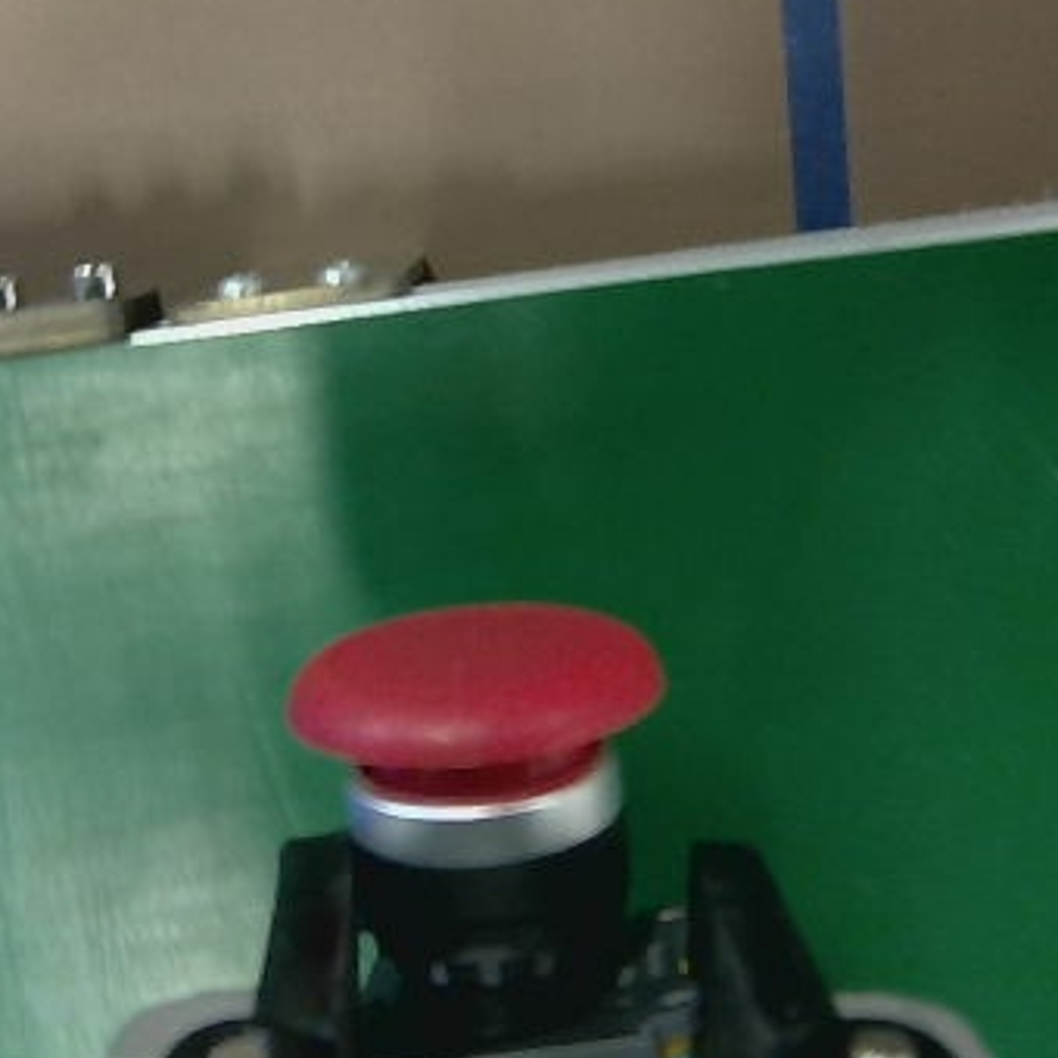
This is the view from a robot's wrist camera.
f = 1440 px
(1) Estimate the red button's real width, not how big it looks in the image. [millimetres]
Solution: 39 mm
